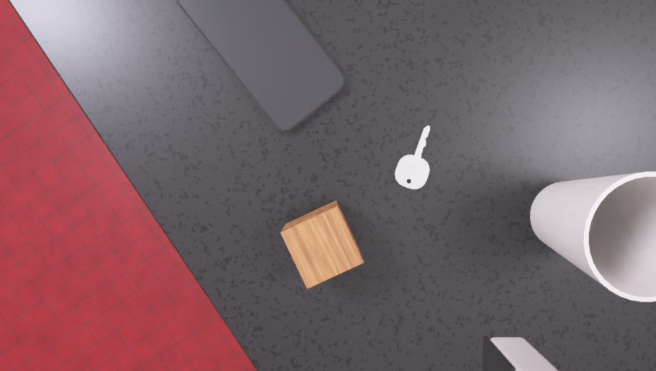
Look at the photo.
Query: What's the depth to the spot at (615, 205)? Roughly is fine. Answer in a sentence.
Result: The spot at (615, 205) has a depth from the camera of 39cm.
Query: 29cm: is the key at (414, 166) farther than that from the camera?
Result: Yes.
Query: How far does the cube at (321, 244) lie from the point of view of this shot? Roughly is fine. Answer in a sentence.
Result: Relative to the camera, the cube at (321, 244) sits at a depth of 37cm.
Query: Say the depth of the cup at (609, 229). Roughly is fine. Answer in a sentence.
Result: Measured from the camera, the cup at (609, 229) is 39cm away.
